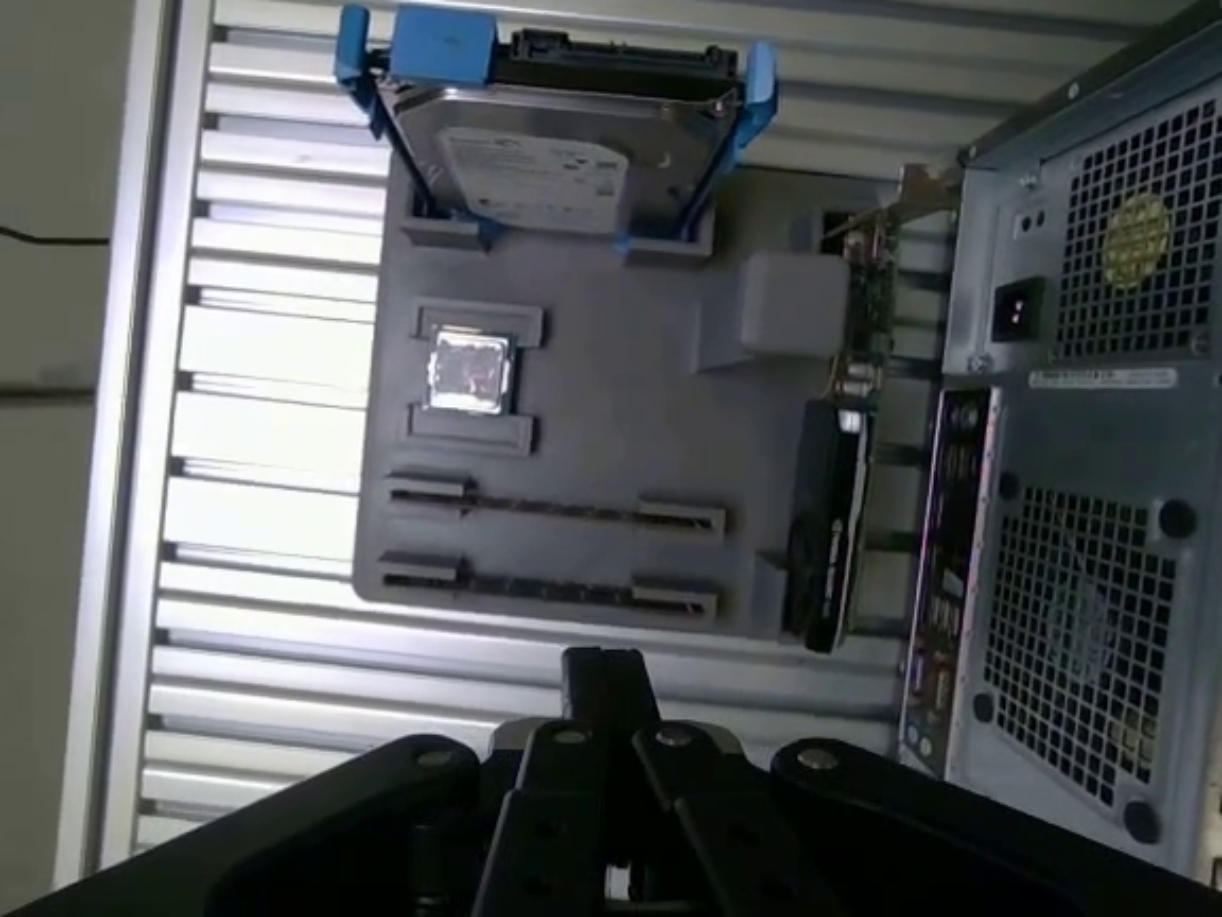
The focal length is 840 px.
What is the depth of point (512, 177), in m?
0.290
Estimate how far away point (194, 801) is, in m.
0.383
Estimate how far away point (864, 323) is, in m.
0.309
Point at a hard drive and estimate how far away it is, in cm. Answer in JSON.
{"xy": [550, 132], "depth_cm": 24.6}
